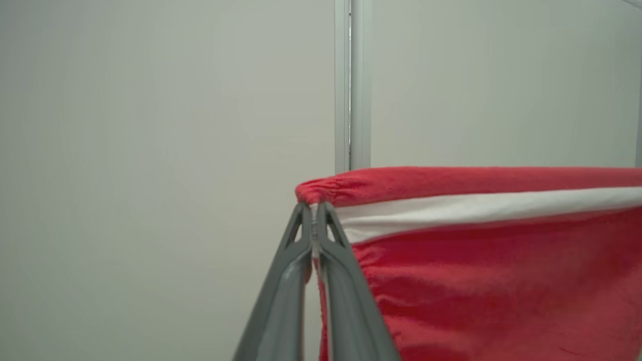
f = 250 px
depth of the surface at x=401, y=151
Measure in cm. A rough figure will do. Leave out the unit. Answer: 50
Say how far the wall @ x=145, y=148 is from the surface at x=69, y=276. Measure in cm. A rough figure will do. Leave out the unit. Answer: 21
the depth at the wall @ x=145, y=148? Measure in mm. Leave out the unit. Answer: 355
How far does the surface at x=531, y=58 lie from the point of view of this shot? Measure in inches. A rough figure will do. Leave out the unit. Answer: 23
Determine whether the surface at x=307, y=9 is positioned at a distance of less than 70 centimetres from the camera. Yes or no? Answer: Yes.
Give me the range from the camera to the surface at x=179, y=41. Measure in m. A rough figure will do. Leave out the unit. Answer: 0.36
